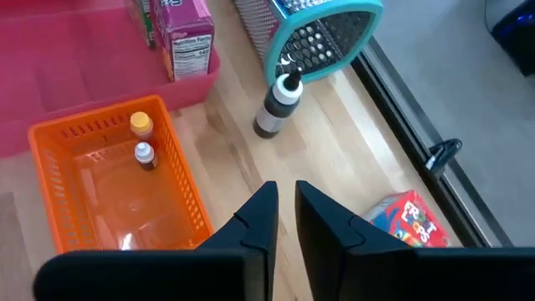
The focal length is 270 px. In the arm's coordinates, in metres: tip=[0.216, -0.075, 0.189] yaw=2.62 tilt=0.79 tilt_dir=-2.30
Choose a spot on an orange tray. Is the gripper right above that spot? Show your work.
Orange tray: pixel (53, 158)
Spot straight below the gripper: (237, 238)
Error right in the image ~ -0.172 m
Error up in the image ~ 0.059 m
Image right, in the arm's axes = (cos(yaw), sin(yaw)) = (cos(2.62), sin(2.62)) = (-0.867, 0.498)
Image up, in the arm's axes = (-sin(yaw), cos(yaw)) = (-0.498, -0.867)
Move = error right * image right + error up * image up = -0.172 * (-0.867, 0.498) + 0.059 * (-0.498, -0.867) = (0.120, -0.137) m
New position = tip + move = (0.216, -0.075) + (0.120, -0.137) = (0.336, -0.212) m
Length of the move = sqrt(0.120**2 + (-0.137)**2) = 0.182 m
Lined up (within 0.02 m)? 0.182 >= 0.02, so no
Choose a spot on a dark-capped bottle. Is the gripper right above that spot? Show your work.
Dark-capped bottle: pixel (276, 109)
Spot straight below the gripper: (237, 238)
Error right in the image ~ 0.026 m
Error up in the image ~ 0.122 m
Image right, in the arm's axes = (cos(yaw), sin(yaw)) = (cos(2.62), sin(2.62)) = (-0.867, 0.498)
Image up, in the arm's axes = (-sin(yaw), cos(yaw)) = (-0.498, -0.867)
Move = error right * image right + error up * image up = 0.026 * (-0.867, 0.498) + 0.122 * (-0.498, -0.867) = (-0.083, -0.093) m
New position = tip + move = (0.216, -0.075) + (-0.083, -0.093) = (0.133, -0.168) m
Length of the move = sqrt((-0.083)**2 + (-0.093)**2) = 0.125 m
Lined up (within 0.02 m)? 0.125 >= 0.02, so no
